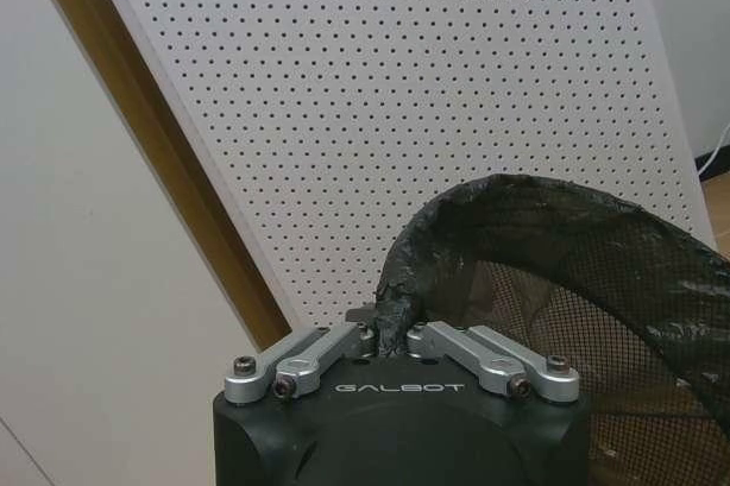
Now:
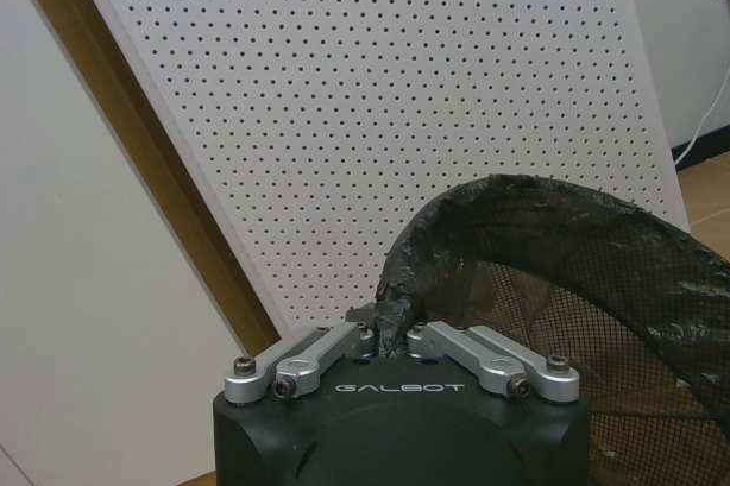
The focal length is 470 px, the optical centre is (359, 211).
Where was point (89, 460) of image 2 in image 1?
[111, 460]
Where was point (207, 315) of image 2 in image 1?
[226, 319]
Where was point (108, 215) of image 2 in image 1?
[130, 221]
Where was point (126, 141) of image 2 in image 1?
[148, 148]
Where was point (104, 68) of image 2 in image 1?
[126, 76]
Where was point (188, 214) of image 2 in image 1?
[208, 219]
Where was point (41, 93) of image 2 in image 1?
[65, 101]
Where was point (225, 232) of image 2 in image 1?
[244, 237]
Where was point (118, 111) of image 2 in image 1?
[140, 118]
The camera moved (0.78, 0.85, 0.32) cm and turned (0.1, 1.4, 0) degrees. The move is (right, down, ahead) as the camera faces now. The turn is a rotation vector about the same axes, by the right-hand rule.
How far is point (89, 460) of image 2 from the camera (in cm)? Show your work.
Match in image 1: (111, 460)
Lens distortion: small
Without the rotation = (111, 460) rotated by (-0.1, -1.4, 0) degrees = (96, 464)
Parallax in x = 96 - 89 = 7 px, too small to triangulate
Depth by eye ~ 69.1 cm
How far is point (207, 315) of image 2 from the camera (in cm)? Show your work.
Match in image 1: (226, 319)
Lens distortion: small
Without the rotation = (226, 319) rotated by (-0.1, -1.4, 0) degrees = (213, 321)
Parallax in x = 213 - 207 = 6 px, too small to triangulate
Depth by eye ~ 63.2 cm
